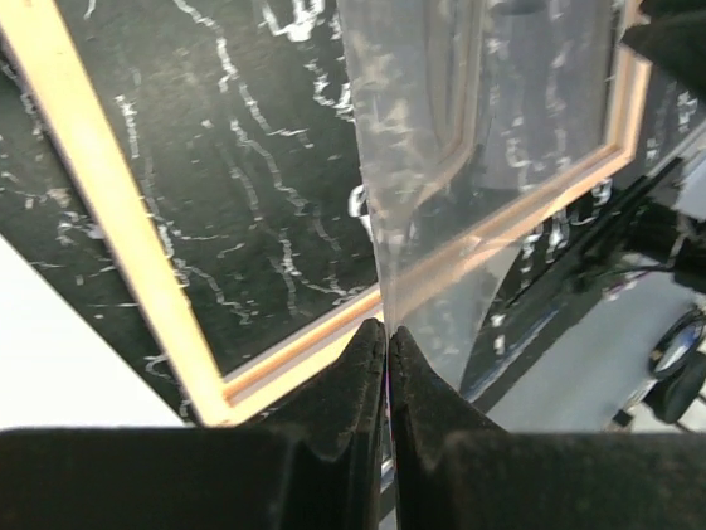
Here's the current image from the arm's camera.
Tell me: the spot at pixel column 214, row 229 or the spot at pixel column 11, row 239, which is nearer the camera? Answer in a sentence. From the camera's viewpoint, the closer of the spot at pixel column 214, row 229 and the spot at pixel column 11, row 239 is the spot at pixel column 11, row 239.
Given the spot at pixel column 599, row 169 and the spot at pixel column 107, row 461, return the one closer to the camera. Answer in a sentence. In this photo, of the spot at pixel column 599, row 169 and the spot at pixel column 107, row 461, the one closer to the camera is the spot at pixel column 107, row 461.
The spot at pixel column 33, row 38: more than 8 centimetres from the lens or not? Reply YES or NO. YES
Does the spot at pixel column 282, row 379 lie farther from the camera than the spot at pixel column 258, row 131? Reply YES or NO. YES
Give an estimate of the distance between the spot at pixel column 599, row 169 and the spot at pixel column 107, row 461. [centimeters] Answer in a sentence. The spot at pixel column 107, row 461 lies at a distance from the spot at pixel column 599, row 169 of about 51.3 centimetres.
